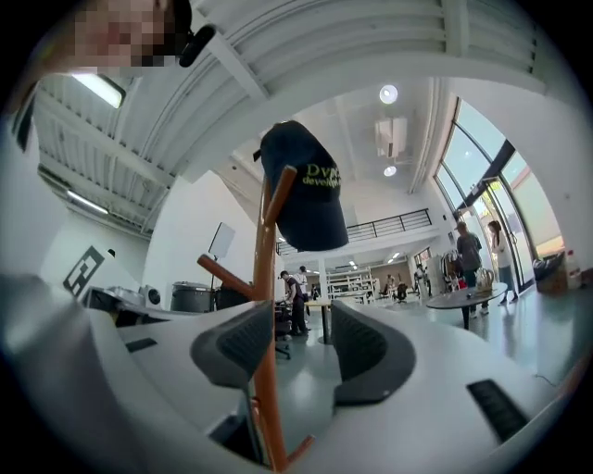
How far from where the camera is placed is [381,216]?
192.40 inches

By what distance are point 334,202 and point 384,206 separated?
5835 mm

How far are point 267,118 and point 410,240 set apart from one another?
18.222 ft

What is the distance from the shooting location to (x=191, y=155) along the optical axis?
145.1 centimetres

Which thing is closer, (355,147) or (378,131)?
(378,131)

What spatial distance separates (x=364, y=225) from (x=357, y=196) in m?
1.231

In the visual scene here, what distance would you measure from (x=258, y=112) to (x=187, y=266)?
205.5 centimetres

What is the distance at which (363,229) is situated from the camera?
518.5cm

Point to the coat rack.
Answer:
[265,278]

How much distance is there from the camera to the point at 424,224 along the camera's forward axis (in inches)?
158.27

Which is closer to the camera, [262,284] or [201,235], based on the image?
[262,284]

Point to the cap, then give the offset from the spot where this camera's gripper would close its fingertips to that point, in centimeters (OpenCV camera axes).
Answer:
(301, 186), offset (1.3, -12.0, 8.7)

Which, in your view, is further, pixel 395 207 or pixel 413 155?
pixel 395 207

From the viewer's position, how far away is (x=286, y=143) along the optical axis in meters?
0.199

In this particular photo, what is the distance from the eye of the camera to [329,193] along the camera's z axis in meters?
0.199

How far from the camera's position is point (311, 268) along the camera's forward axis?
5.903 meters

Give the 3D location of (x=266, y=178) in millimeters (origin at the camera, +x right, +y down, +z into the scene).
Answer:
(-59, -106, 253)

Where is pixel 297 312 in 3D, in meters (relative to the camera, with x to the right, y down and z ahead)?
(0.015, 1.722, 2.809)

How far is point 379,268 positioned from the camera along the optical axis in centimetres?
586.5
